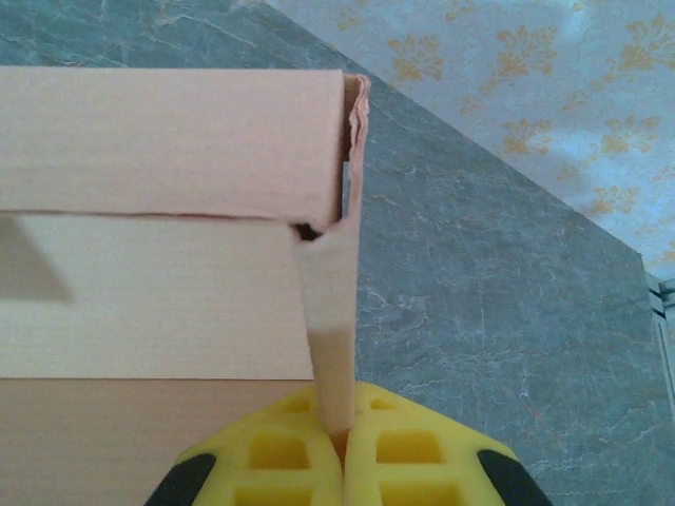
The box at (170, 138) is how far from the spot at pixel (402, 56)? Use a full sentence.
The segment joining the spot at pixel (402, 56) and the box at (170, 138) has a length of 36.7 cm.
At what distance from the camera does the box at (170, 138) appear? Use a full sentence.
Along the camera's viewing axis, the box at (170, 138) is 6.1 cm out.
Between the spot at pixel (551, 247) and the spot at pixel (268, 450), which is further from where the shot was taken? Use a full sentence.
Between the spot at pixel (268, 450) and the spot at pixel (551, 247), the one lying at greater depth is the spot at pixel (551, 247).
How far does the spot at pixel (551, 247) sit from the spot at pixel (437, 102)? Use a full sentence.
Going straight from the spot at pixel (437, 102) to the spot at pixel (551, 247) covers 19.4 cm.
